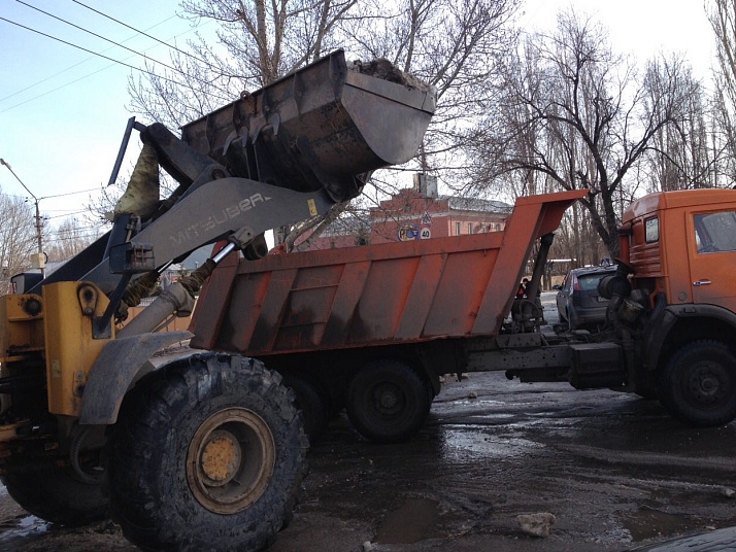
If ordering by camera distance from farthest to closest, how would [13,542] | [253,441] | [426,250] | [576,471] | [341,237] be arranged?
[341,237], [426,250], [576,471], [13,542], [253,441]

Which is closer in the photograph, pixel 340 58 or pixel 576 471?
pixel 340 58

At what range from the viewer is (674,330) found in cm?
761

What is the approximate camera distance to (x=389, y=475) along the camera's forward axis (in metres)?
6.39

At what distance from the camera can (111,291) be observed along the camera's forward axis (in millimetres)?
4213

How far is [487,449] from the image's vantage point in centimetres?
711

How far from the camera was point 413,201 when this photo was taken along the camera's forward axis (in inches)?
544

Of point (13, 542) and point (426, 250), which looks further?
point (426, 250)

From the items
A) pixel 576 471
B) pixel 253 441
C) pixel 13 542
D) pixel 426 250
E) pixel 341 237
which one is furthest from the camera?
pixel 341 237

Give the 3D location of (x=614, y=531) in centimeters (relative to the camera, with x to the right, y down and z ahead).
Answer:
(170, 177, 460)

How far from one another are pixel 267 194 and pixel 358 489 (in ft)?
9.25

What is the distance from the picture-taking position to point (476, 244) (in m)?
7.37

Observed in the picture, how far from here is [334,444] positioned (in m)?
8.01

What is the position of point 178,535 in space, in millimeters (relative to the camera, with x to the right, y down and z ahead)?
(-1062, 1455, 3754)

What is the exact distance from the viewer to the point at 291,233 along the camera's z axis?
526 inches

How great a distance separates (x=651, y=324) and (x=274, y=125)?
16.4 ft

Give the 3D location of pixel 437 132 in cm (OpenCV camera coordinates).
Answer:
(142, -294, 1362)

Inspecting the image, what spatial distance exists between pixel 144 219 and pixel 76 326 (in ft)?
3.65

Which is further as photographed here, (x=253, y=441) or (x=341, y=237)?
(x=341, y=237)

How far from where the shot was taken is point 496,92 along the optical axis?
14.5 metres

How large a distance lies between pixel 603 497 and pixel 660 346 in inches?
106

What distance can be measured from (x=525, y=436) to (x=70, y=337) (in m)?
5.38

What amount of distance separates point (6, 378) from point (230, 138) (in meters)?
2.31
